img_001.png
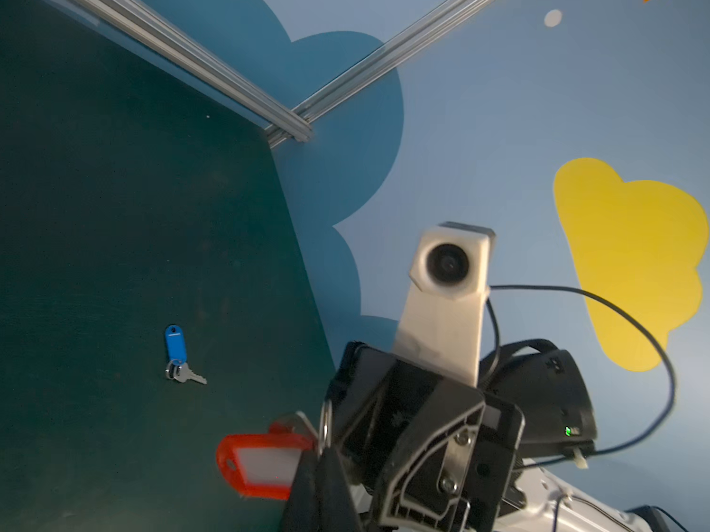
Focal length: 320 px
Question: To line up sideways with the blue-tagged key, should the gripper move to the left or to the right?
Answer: Left

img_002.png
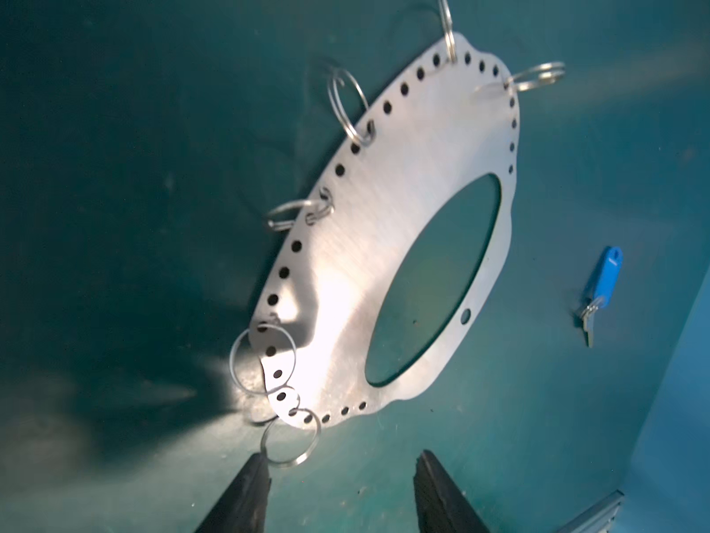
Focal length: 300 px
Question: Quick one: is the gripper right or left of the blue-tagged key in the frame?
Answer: Left

